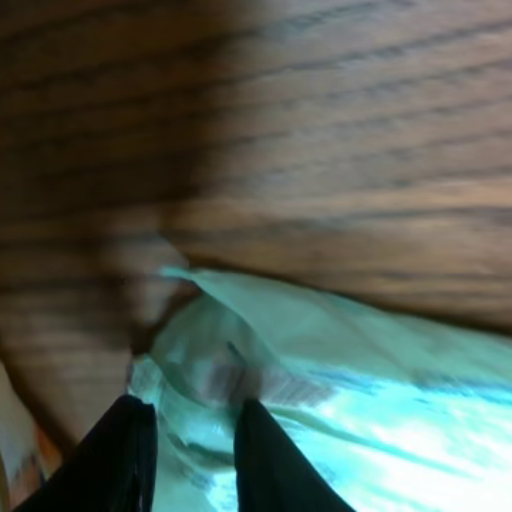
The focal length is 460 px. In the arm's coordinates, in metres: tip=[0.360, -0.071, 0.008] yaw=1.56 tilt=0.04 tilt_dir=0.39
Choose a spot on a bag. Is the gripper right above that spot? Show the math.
Bag: pixel (440, 417)
Where the gripper would land: (186, 398)
Offset right in the picture ≈ 0.056 m
Offset up in the picture ≈ -0.003 m
Picture right, in the arm's axes = (cos(yaw), sin(yaw)) = (cos(1.56), sin(1.56)) = (0.011, 1.000)
Picture up, in the arm's axes = (-sin(yaw), cos(yaw)) = (-1.000, 0.011)
Move = offset right × picture right + offset up × picture up = 0.056 × (0.011, 1.000) + (-0.003) × (-1.000, 0.011) = (0.004, 0.056) m
New position = tip + move = (0.360, -0.071) + (0.004, 0.056) = (0.364, -0.015) m
Length of the move = √(0.004² + 0.056²) = 0.056 m
Lined up (within 0.02 m)? 0.056 ≥ 0.02, so no
